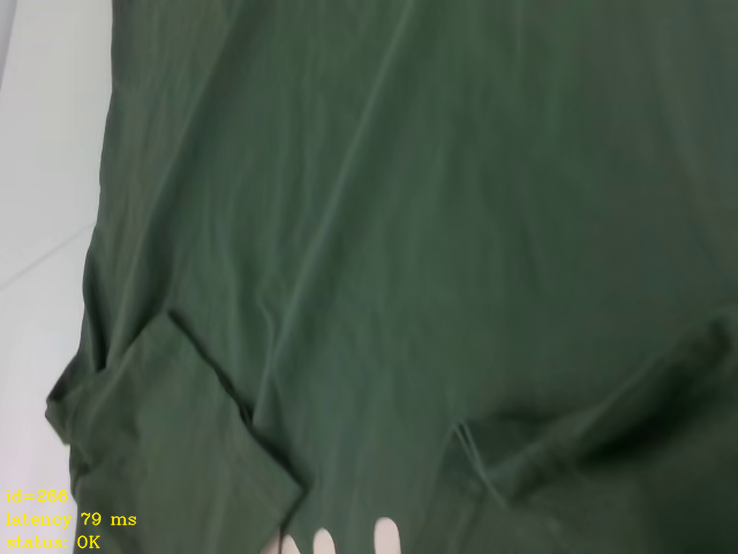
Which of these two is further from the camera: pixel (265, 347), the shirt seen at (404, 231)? Pixel (265, 347).
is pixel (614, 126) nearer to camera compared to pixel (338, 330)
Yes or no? Yes.
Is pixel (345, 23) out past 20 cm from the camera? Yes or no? Yes.
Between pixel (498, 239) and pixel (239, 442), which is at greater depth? Pixel (239, 442).
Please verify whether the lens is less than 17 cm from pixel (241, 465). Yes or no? No.
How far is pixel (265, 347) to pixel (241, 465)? 5.8 cm.
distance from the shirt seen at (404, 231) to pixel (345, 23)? 14.0 cm.
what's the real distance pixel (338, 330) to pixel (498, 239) 9.0 cm.
